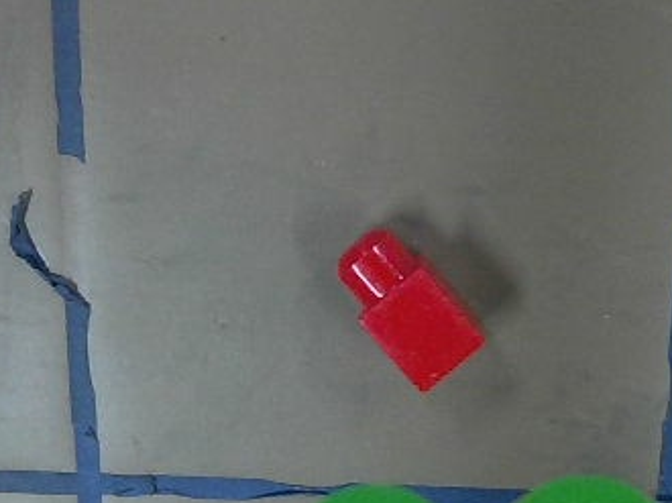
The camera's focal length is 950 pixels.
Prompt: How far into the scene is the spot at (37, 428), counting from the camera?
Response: about 39.5 cm

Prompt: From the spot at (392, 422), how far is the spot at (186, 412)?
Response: about 8.3 cm

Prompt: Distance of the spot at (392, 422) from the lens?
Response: about 38.2 cm

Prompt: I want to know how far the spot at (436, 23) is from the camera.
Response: about 34.9 cm

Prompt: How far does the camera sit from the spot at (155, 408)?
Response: about 38.9 cm

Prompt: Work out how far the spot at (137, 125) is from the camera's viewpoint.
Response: about 36.6 cm

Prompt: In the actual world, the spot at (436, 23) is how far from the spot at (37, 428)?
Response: about 22.7 cm

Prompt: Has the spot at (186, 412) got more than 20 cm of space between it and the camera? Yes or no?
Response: yes

